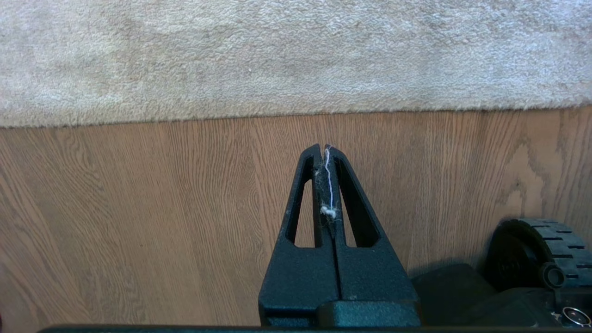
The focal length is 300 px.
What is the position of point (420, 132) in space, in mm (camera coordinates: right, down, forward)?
(180, -56, 439)

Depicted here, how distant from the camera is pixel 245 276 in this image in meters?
0.57

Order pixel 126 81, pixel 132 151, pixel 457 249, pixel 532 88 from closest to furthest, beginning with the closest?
1. pixel 532 88
2. pixel 126 81
3. pixel 132 151
4. pixel 457 249

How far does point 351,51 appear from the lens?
1.273ft

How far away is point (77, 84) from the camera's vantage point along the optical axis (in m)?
0.42

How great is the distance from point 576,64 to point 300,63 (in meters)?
0.34

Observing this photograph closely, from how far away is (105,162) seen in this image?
0.49 meters

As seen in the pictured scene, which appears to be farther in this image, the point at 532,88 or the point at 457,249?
the point at 457,249

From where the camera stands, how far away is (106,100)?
0.43 meters

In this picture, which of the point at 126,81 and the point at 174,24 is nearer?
the point at 174,24

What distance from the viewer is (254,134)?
45.0 cm

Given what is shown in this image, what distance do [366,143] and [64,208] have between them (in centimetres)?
53.5

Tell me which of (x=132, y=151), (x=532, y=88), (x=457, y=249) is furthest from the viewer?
(x=457, y=249)

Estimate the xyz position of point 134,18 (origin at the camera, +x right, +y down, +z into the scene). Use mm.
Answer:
(-207, -194, 382)

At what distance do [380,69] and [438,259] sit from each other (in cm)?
35.3

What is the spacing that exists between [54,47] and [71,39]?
0.099 ft

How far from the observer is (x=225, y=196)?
49.9cm

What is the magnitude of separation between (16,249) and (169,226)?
1.075 ft

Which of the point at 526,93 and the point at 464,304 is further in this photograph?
the point at 464,304

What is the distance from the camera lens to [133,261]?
570mm

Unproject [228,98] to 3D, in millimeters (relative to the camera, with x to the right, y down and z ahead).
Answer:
(-95, -100, 418)

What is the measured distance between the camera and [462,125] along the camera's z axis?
0.43 meters

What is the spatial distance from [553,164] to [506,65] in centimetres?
18.9
